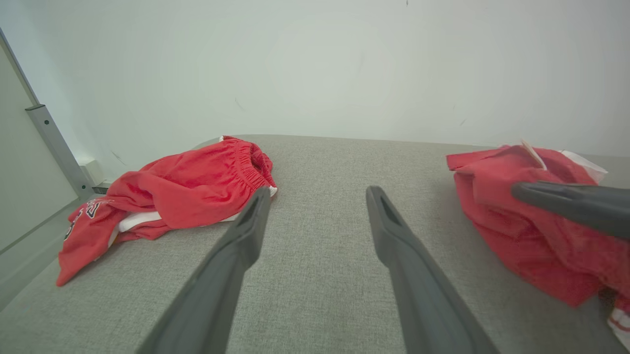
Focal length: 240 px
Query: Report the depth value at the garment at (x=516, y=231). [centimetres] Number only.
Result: 19.7
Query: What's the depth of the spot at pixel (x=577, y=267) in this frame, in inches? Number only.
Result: 6.7
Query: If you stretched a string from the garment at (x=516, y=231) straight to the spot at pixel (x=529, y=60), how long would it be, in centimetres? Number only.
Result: 55.1
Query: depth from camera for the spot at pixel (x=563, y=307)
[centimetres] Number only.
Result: 18.4
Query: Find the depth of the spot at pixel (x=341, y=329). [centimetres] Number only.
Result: 17.8
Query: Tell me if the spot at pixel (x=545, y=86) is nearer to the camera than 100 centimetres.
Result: Yes
